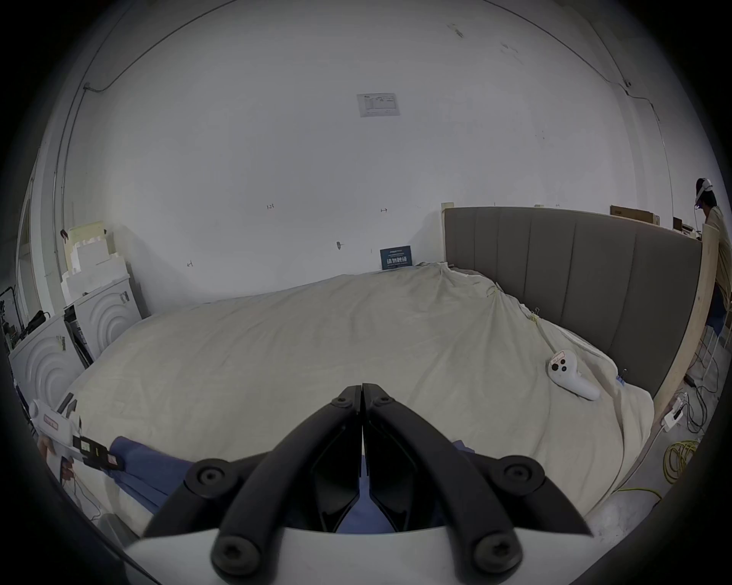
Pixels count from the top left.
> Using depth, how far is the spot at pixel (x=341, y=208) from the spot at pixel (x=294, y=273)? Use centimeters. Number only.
44.2
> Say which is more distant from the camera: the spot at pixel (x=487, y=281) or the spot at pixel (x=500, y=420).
spot at pixel (x=487, y=281)
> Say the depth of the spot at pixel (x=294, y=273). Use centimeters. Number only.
118.2
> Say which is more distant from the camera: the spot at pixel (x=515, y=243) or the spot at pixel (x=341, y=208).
spot at pixel (x=341, y=208)
